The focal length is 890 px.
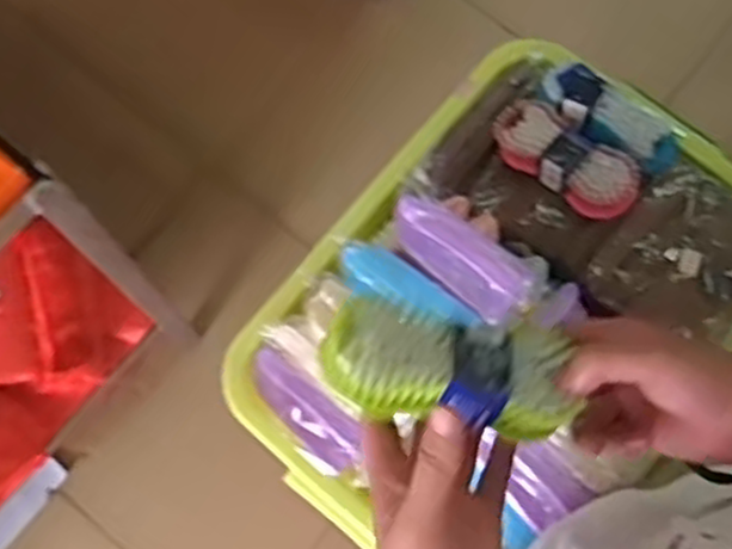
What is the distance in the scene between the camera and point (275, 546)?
5.286ft

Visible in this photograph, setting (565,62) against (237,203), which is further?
(237,203)

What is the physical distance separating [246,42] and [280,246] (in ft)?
1.470

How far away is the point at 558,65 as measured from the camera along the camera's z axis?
2.968 feet

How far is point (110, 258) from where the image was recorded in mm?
1093

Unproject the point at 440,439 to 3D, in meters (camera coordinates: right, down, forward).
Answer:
(0.038, 0.085, 0.454)

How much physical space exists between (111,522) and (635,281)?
1111mm

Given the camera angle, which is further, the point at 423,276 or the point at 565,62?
the point at 565,62

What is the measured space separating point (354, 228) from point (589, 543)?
1.361 ft

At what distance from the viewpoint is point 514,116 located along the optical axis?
0.882 metres

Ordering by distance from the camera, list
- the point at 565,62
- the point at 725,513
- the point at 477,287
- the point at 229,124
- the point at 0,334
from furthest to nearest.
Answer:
the point at 229,124 > the point at 0,334 > the point at 565,62 > the point at 477,287 > the point at 725,513

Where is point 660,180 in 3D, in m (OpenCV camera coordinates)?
(0.288, -0.092, 0.855)

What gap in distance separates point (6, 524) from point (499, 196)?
3.703 ft

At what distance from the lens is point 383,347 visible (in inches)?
19.83

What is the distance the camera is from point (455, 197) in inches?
33.58

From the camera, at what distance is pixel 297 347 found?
2.714ft

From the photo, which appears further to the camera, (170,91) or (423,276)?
(170,91)

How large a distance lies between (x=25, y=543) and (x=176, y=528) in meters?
0.262

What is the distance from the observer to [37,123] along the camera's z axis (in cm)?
184.0

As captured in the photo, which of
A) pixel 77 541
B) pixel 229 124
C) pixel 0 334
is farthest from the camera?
pixel 229 124

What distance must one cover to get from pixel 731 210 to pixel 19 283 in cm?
104.4

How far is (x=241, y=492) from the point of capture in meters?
1.621

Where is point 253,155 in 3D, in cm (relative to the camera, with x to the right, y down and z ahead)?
(-21.2, -22.5, 168.6)
